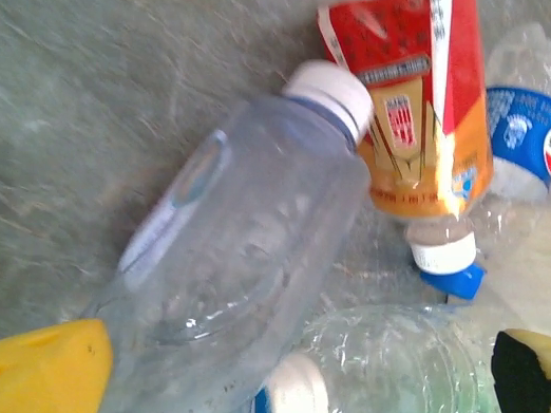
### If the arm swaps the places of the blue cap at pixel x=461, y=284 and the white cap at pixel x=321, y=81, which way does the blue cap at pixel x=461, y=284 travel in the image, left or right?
left

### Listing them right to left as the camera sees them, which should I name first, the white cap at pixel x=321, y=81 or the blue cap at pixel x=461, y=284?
the blue cap

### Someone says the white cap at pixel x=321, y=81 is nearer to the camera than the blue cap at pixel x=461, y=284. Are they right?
yes

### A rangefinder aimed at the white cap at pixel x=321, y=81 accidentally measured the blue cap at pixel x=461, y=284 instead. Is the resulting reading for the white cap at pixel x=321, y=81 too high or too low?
too high

